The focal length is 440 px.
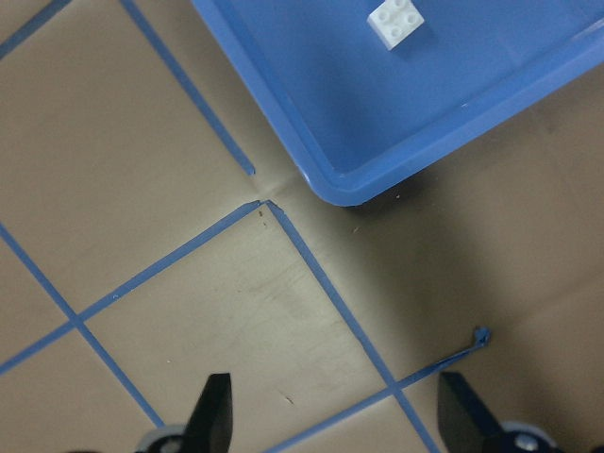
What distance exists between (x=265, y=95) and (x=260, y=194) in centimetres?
9.4

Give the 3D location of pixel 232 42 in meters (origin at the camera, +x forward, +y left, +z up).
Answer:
(0.353, 0.058, 0.150)

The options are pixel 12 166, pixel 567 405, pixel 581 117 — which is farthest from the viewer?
pixel 567 405

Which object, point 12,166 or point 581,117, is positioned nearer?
point 581,117

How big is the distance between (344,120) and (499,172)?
0.488 feet

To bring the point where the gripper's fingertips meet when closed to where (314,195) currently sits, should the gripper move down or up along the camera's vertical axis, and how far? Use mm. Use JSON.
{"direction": "up", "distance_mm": 88}

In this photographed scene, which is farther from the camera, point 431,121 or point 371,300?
point 371,300

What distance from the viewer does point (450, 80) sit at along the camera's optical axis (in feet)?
1.249

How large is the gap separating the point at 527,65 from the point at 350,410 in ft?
1.221

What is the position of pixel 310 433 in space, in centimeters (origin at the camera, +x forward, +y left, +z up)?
(47.3, -0.6, -22.2)

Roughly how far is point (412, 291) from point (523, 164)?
15.4 centimetres

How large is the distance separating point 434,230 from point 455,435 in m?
0.297

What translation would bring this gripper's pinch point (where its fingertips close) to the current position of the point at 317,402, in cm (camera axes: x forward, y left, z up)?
(30.3, -0.1, -12.7)

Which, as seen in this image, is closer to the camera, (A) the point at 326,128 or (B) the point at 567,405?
(A) the point at 326,128

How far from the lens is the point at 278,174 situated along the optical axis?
16.07 inches

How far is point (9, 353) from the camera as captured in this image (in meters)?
0.465

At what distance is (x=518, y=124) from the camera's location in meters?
0.388

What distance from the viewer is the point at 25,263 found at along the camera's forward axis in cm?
44.0

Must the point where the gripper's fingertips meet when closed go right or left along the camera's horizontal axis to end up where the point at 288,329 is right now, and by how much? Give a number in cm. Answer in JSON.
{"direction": "left", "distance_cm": 2.9}

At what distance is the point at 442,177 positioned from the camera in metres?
0.402

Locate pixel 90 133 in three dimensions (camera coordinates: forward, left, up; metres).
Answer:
(0.406, 0.199, 0.088)

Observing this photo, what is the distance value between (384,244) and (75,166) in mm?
303

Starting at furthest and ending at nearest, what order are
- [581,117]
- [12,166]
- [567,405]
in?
[567,405] > [12,166] > [581,117]

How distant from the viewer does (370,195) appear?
377 millimetres

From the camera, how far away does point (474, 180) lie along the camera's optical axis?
401 mm

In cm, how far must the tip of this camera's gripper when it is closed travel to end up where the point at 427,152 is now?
25.6

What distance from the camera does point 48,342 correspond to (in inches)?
18.11
